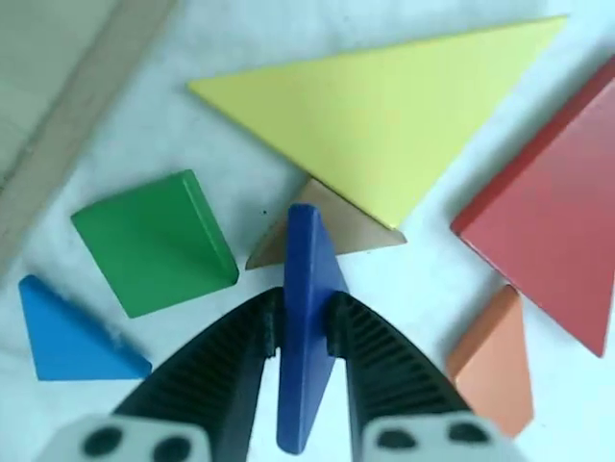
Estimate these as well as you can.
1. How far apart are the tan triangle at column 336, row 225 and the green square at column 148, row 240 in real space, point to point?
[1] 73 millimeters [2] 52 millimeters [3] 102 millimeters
2
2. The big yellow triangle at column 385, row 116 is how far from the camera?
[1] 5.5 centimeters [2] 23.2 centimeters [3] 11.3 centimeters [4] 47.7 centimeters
3
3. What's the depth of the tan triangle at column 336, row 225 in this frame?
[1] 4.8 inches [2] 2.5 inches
1
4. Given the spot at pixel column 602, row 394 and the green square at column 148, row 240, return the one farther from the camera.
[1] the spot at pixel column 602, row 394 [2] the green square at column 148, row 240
1
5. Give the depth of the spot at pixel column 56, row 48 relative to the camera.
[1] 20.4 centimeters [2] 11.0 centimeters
2
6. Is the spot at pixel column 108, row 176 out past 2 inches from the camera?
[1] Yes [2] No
1
